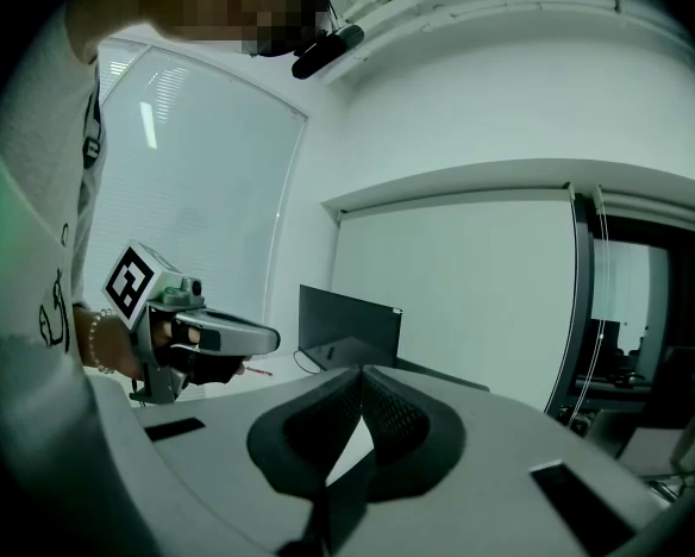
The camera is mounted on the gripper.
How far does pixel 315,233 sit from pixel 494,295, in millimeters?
1123
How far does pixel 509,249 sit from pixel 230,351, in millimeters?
889
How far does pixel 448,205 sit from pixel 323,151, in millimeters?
1044
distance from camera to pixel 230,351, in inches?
6.1
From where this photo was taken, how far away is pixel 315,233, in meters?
1.252
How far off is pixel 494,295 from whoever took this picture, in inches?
23.1
